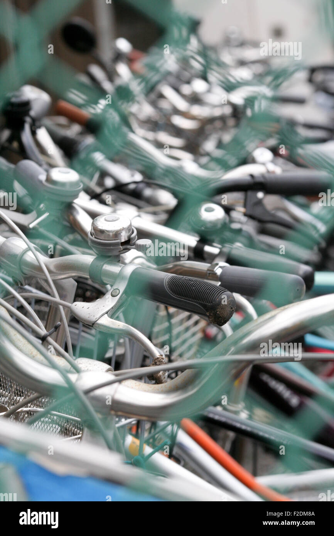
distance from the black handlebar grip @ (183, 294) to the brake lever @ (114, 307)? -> Approx. 8.2 centimetres
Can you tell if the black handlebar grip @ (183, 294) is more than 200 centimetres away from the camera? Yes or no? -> No
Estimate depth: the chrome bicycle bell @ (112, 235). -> Approx. 94.3 centimetres
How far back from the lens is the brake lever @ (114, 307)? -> Approx. 90.1 centimetres
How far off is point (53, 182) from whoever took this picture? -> Approx. 112.7 centimetres
